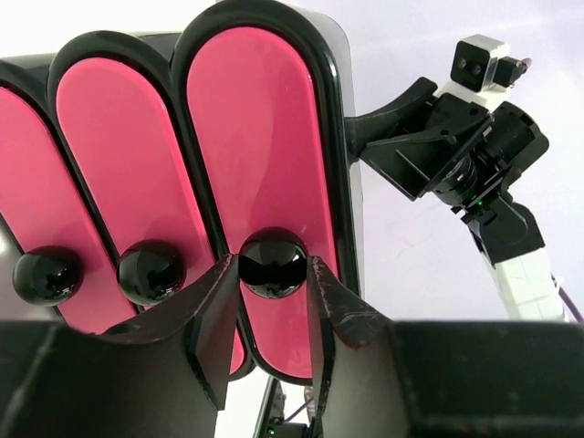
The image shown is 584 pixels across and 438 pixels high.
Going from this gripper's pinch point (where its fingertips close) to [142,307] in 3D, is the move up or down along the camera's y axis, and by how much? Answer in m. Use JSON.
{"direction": "down", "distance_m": 0.031}

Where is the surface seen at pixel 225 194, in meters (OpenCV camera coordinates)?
(-0.025, -0.012, 0.154)

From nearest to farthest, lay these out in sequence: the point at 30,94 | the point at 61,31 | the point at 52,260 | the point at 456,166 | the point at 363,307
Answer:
1. the point at 363,307
2. the point at 30,94
3. the point at 52,260
4. the point at 61,31
5. the point at 456,166

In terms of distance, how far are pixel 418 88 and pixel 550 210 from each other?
413mm

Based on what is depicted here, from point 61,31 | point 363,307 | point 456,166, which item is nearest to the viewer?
point 363,307

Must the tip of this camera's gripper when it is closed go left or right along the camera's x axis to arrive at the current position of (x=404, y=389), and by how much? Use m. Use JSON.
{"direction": "right", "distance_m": 0.017}

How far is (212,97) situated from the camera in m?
0.134

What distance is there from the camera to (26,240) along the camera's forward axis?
185 mm

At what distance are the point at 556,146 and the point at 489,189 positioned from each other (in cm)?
27.2

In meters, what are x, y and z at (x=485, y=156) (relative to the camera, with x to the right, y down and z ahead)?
(0.217, -0.071, 0.384)

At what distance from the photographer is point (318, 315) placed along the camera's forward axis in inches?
3.35

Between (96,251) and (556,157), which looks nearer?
(96,251)

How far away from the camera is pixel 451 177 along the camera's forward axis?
367 millimetres

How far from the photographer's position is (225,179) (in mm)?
150

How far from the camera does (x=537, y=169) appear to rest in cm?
57.3

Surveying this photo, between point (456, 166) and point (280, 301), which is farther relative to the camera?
point (456, 166)

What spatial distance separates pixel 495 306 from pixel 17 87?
31.82 inches

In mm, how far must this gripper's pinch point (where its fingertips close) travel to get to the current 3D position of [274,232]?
13

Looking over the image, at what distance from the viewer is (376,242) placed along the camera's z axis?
700mm

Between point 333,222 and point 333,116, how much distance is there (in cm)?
4.5

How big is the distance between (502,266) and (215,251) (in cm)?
37.0

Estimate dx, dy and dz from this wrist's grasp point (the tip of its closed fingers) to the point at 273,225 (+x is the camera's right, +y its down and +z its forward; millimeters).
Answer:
(0, -15, 8)

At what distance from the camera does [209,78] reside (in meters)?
0.131

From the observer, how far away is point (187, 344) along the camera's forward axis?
7.0 centimetres

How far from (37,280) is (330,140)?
0.504 feet

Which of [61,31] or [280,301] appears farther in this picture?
[61,31]

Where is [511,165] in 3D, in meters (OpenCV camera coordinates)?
(0.245, -0.062, 0.384)
